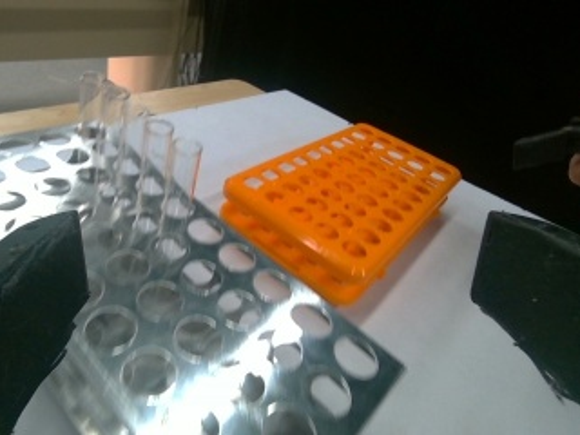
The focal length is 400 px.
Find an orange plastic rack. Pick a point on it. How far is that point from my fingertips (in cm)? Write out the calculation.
Where the fingertips would meet: at (271, 224), depth ≈ 11.2 cm
Orange plastic rack: at (334, 203), depth ≈ 30.1 cm
Ahead = object depth - fingertip depth = 30.1 - 11.2 = 18.9 cm
Right of the fingertips ≈ 6.5 cm
Down from the fingertips ≈ -1.2 cm
Distance = √(ahead² + right² + down²) = √(18.9² + 6.5² + (-1.2)²) = 20.0 cm
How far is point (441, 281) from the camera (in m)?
0.333
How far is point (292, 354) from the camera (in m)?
0.157
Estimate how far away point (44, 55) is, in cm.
145.8
